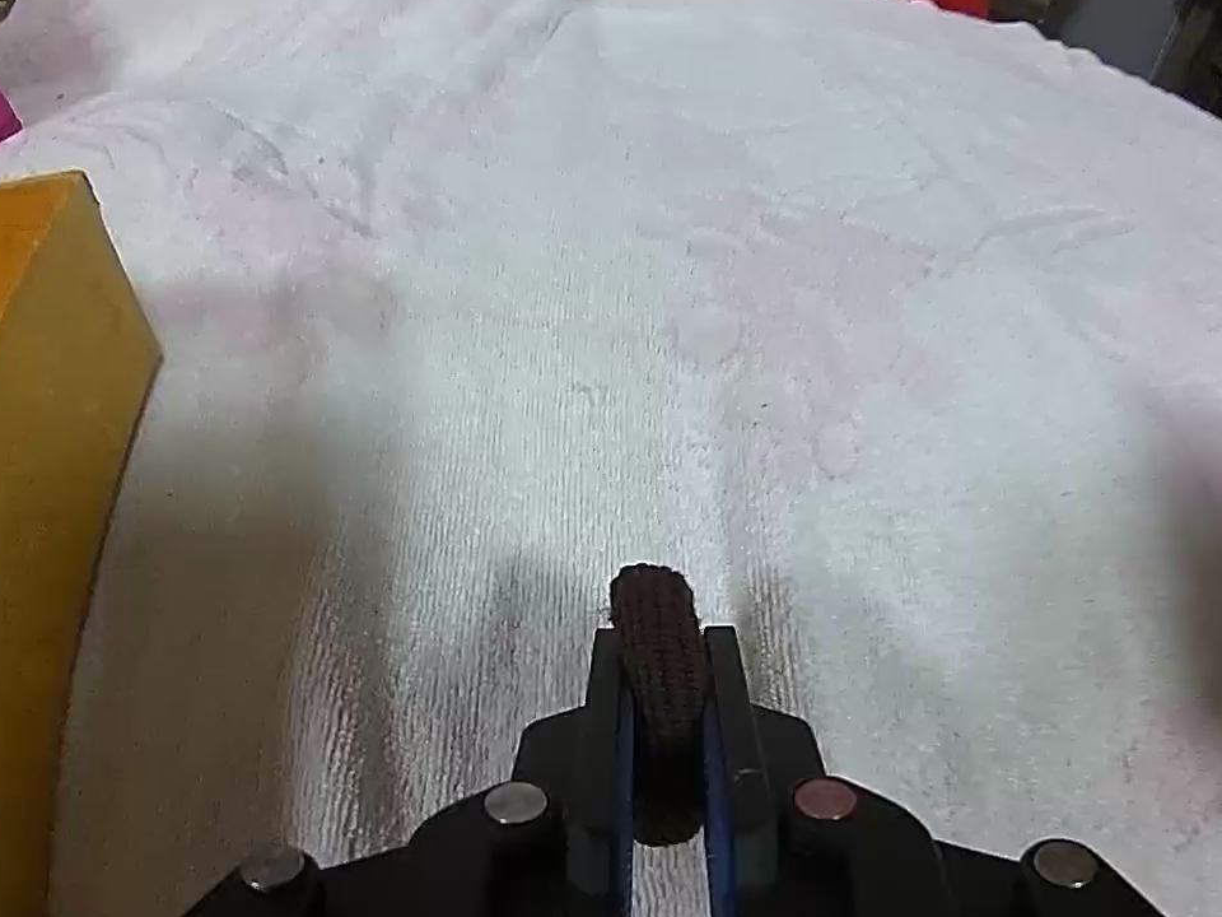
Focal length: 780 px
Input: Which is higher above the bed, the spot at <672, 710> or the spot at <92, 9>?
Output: the spot at <672, 710>
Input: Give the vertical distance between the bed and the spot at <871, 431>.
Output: about 0.0 centimeters
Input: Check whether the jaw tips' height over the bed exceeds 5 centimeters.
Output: no
